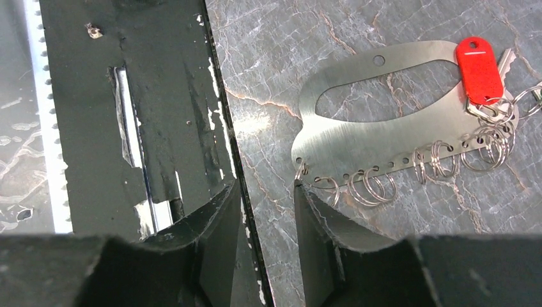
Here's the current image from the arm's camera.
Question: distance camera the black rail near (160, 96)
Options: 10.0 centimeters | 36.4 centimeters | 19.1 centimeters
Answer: 19.1 centimeters

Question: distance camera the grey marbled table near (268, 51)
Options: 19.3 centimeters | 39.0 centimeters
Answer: 19.3 centimeters

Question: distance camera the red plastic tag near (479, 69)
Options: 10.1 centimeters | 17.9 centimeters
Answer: 17.9 centimeters

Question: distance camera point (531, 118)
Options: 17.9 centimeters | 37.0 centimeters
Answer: 17.9 centimeters

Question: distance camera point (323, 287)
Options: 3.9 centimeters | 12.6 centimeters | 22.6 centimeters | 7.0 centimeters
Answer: 7.0 centimeters

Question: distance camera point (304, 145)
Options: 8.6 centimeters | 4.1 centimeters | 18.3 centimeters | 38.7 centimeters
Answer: 18.3 centimeters

